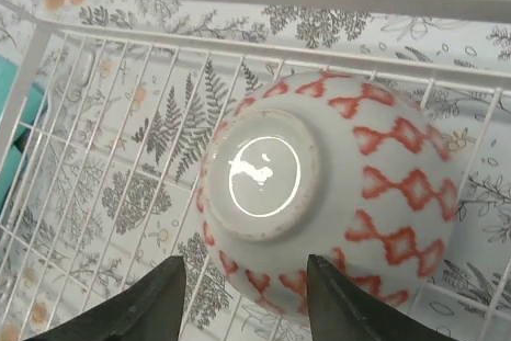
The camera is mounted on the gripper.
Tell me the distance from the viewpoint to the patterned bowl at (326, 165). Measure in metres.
Around 0.139 m.
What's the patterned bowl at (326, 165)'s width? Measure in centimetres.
Maybe 9.8 cm.
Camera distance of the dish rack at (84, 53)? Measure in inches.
About 15.8 in.
